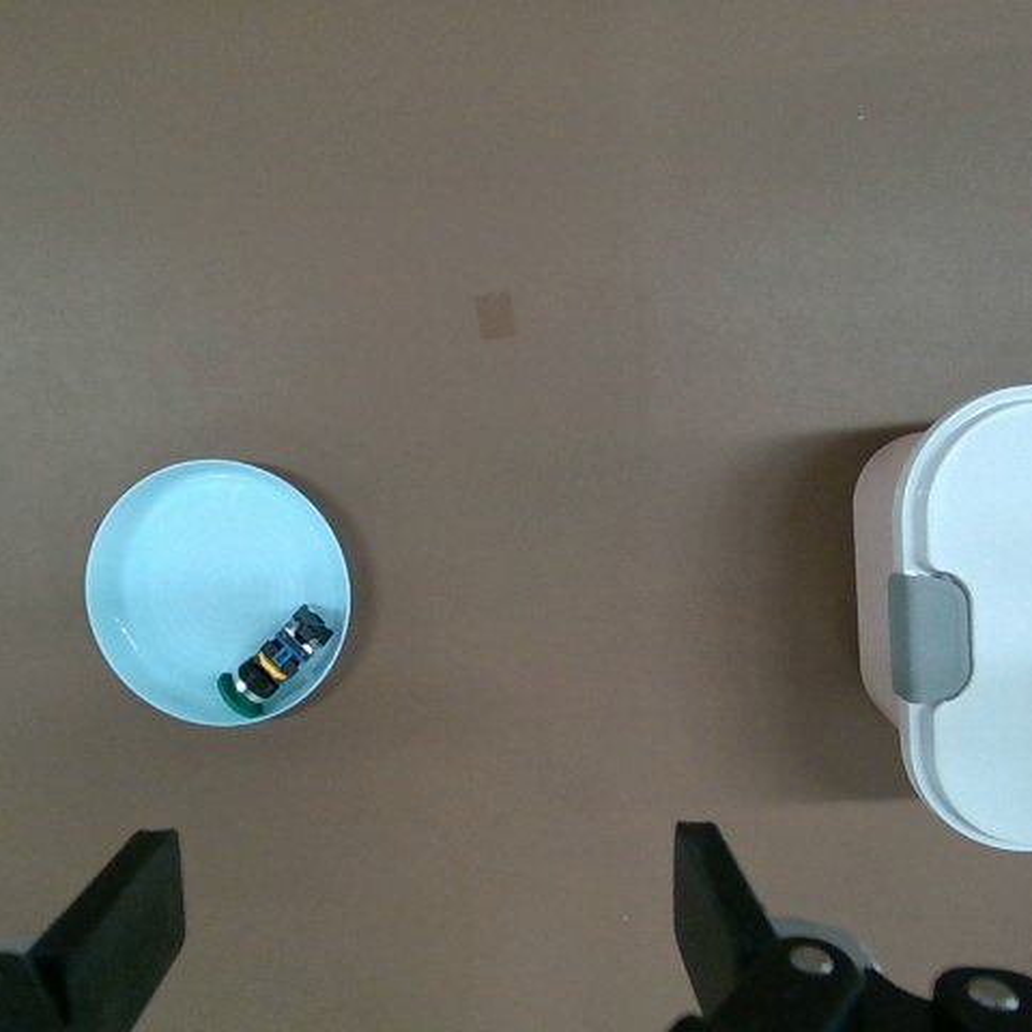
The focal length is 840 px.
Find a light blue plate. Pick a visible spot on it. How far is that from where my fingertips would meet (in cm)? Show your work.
Where the fingertips would meet: pixel (433, 840), depth ~ 16.4 cm
Light blue plate: pixel (209, 553), depth ~ 57.9 cm
Forward = object depth - fingertip depth = 57.9 - 16.4 = 41.5 cm
Right of the fingertips ~ -18.2 cm
Down from the fingertips ~ -4.3 cm
Straight-line distance = sqrt(forward**2 + right**2 + down**2) = sqrt(41.5**2 + (-18.2)**2 + (-4.3)**2) = 45.5 cm
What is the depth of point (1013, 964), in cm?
58.0
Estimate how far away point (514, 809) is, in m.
0.589
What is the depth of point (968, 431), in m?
0.399
